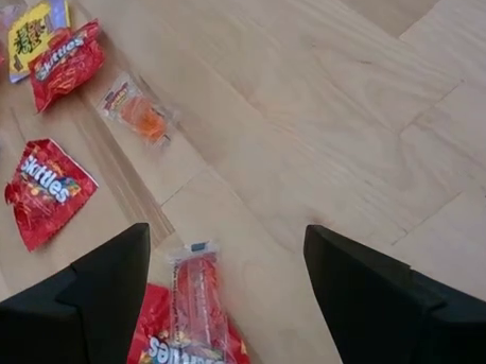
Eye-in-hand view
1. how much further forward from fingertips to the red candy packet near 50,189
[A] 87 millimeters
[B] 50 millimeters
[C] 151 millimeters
[C] 151 millimeters
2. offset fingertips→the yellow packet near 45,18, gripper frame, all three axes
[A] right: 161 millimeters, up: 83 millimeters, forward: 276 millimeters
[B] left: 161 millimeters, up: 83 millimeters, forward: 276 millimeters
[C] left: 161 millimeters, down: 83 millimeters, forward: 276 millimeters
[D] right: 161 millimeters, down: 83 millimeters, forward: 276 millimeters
[B] left: 161 millimeters, up: 83 millimeters, forward: 276 millimeters
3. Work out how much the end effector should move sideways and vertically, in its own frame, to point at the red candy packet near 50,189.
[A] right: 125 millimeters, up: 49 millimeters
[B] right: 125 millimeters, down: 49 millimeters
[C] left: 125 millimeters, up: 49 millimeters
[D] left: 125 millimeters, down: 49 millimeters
[D] left: 125 millimeters, down: 49 millimeters
